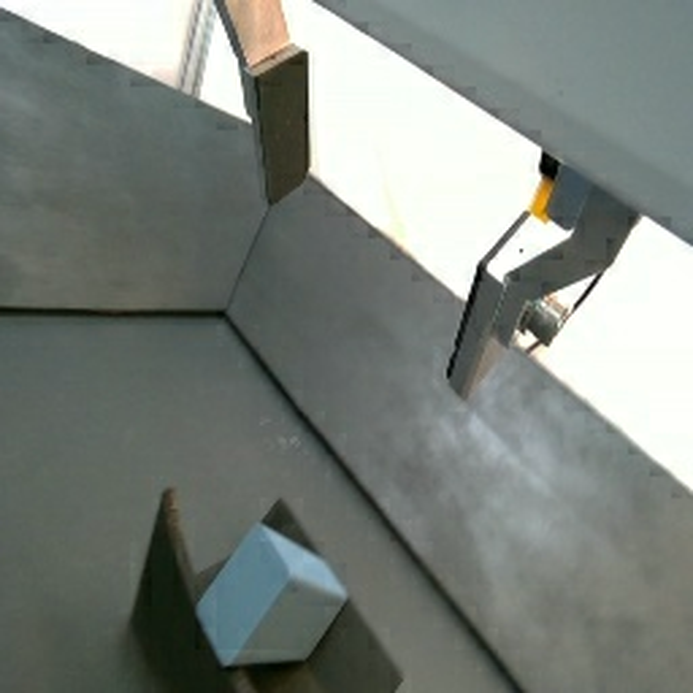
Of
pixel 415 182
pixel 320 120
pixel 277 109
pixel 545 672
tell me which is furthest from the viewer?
pixel 320 120

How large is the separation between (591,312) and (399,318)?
0.227 meters

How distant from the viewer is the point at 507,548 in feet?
1.216

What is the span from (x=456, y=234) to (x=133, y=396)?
17.90 inches

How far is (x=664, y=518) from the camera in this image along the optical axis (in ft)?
1.191

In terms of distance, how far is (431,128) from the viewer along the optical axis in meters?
0.633

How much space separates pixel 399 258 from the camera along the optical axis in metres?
0.533

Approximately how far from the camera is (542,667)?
0.331 metres

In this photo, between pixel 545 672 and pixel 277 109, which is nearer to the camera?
pixel 277 109

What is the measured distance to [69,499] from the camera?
0.274m

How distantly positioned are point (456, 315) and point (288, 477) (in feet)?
0.772

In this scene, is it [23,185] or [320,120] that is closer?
[23,185]

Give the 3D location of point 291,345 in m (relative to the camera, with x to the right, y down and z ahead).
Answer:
(-0.055, -0.004, 0.498)

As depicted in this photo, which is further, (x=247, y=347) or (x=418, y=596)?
(x=247, y=347)

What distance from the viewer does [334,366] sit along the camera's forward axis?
18.73 inches

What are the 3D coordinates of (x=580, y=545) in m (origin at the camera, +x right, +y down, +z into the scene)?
(0.209, 0.127, 0.363)

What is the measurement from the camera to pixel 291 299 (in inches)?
20.80

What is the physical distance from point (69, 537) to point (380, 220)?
53.3 cm

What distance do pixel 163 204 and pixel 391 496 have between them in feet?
1.139

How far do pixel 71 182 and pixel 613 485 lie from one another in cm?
55.1

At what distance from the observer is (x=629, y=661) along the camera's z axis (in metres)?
0.325

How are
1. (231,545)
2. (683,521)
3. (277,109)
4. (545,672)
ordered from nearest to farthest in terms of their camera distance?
(277,109)
(231,545)
(545,672)
(683,521)

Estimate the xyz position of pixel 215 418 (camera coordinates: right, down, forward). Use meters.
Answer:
(-0.116, 0.049, 0.399)
